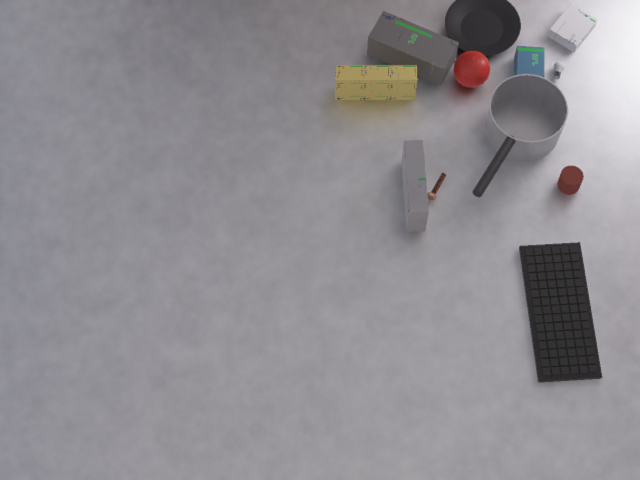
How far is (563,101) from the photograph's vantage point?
9.022ft

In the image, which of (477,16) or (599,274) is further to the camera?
(477,16)

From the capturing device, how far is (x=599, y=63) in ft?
9.47

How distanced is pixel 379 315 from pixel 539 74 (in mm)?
664

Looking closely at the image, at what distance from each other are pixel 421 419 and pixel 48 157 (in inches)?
39.33

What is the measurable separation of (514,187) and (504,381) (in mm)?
444

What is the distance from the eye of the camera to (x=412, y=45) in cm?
282.3

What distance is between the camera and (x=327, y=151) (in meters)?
2.79

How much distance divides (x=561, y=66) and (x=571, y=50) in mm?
67

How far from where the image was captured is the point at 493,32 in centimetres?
291.7

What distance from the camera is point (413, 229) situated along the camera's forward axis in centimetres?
270.3

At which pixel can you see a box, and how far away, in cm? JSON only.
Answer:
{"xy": [412, 47], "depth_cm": 282.0}

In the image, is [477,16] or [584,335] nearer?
[584,335]

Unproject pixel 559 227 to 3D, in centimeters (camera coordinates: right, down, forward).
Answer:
(51.5, -2.7, 271.9)

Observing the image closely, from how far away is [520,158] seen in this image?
9.086ft

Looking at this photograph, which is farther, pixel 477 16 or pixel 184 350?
pixel 477 16

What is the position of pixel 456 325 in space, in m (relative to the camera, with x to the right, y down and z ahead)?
(0.283, 0.178, 2.627)

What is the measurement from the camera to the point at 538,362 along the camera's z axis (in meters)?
2.58
